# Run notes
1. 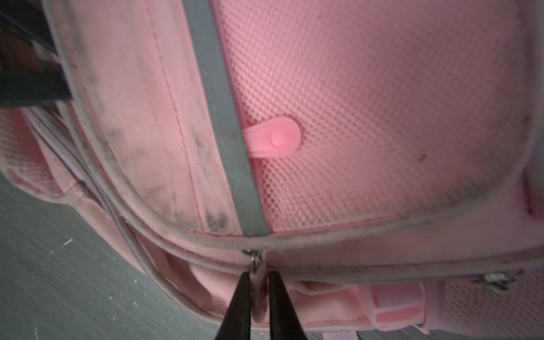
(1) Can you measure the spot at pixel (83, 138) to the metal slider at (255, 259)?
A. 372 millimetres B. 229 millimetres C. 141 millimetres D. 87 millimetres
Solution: D. 87 millimetres
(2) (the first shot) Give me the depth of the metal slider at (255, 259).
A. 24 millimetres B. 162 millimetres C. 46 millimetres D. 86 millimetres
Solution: D. 86 millimetres
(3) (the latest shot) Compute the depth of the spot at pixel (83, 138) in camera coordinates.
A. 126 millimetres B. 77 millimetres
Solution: B. 77 millimetres
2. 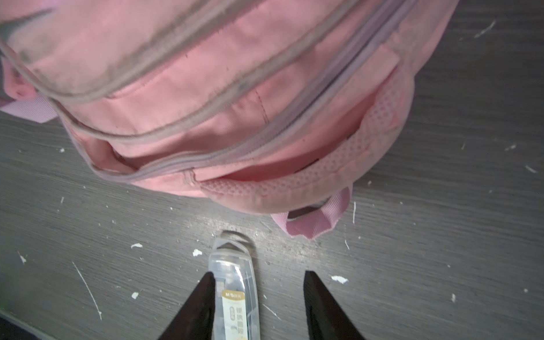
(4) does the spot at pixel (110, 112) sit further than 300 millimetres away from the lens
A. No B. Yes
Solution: A. No
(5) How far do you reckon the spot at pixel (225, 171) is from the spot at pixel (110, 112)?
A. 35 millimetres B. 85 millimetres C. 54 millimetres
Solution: B. 85 millimetres
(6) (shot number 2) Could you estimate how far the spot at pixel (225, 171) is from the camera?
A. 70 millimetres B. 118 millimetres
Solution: B. 118 millimetres
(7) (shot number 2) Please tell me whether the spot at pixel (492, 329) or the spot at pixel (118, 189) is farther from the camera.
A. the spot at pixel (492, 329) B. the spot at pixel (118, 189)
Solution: B. the spot at pixel (118, 189)
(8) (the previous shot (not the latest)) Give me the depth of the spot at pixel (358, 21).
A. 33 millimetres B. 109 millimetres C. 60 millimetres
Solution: C. 60 millimetres
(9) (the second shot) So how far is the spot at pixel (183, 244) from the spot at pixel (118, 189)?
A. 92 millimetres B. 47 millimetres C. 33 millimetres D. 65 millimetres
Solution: A. 92 millimetres
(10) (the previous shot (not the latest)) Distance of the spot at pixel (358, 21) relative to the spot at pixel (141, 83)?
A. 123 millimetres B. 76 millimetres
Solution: B. 76 millimetres
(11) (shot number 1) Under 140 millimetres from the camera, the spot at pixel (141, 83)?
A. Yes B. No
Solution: A. Yes
